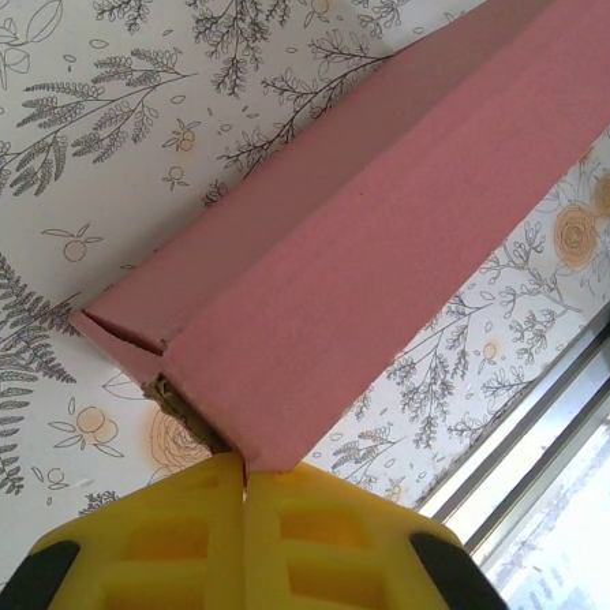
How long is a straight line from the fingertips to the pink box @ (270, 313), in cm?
About 3.0 cm straight-line.
